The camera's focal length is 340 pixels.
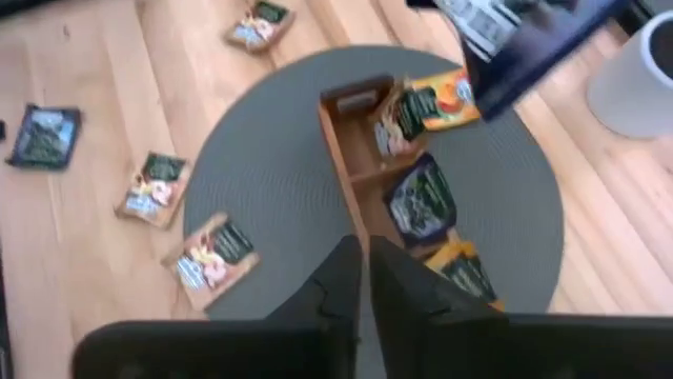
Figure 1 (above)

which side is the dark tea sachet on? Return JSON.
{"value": "left"}
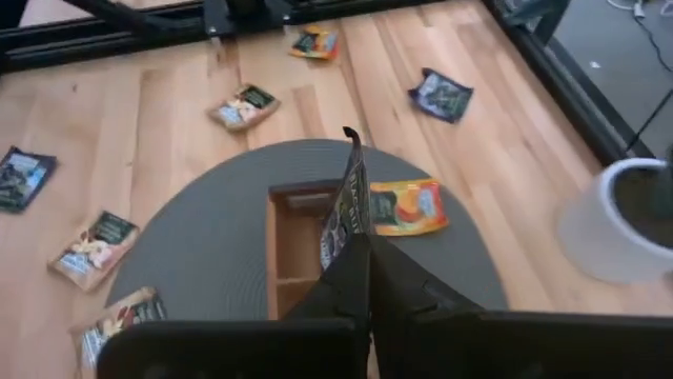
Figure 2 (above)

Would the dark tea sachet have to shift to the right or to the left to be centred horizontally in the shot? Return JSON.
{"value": "left"}
